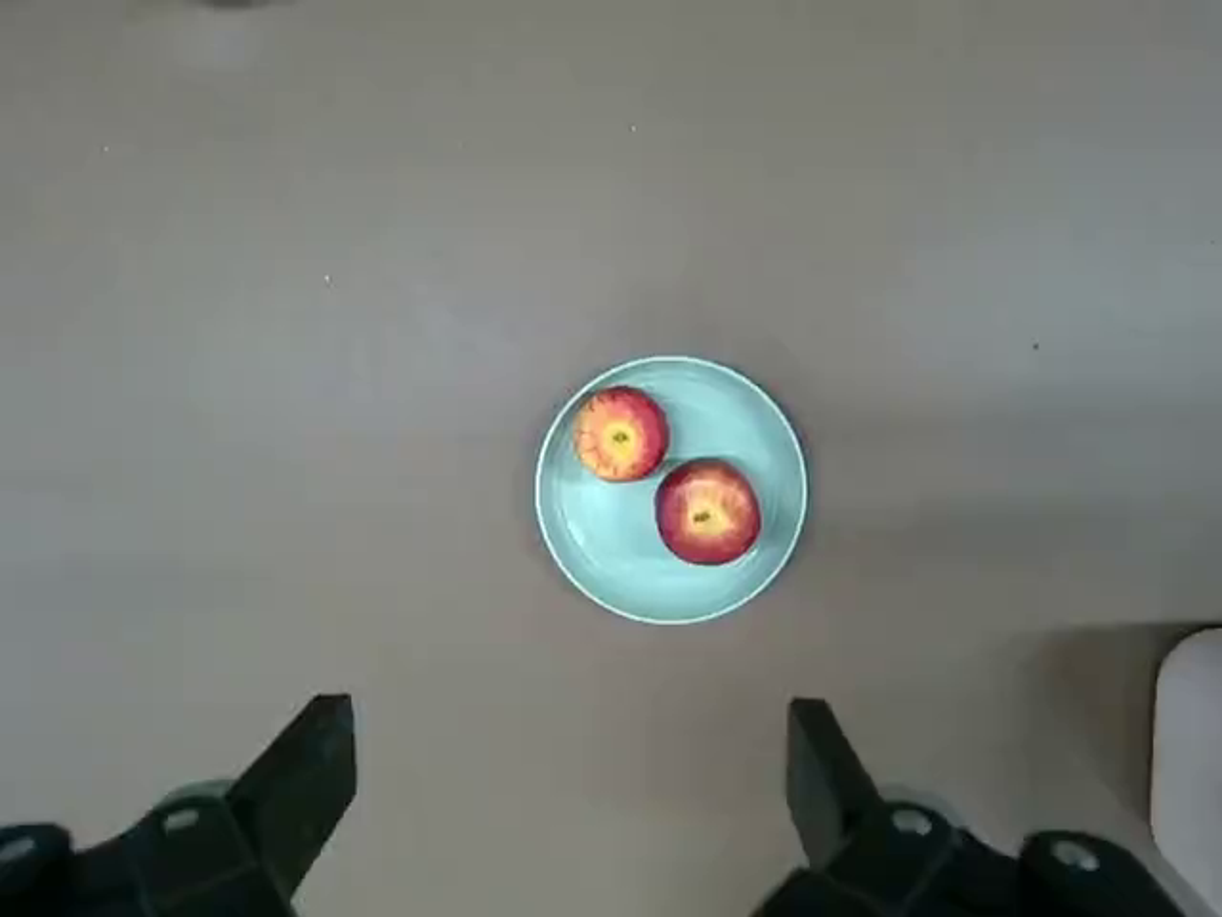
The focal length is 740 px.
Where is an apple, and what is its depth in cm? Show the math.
Position in the image: (619, 434)
Edges: (573, 434), (665, 434)
Apparent size = 665 - 573 = 92 px
Real size ≈ 6.3 cm
Depth = focal length * real size / apparent size = 740 * 6.3 / 92 = 50.7 cm
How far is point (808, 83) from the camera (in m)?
0.535
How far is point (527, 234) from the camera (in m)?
0.561
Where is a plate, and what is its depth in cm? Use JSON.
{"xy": [736, 417], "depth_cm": 55.2}
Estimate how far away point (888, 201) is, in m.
0.539
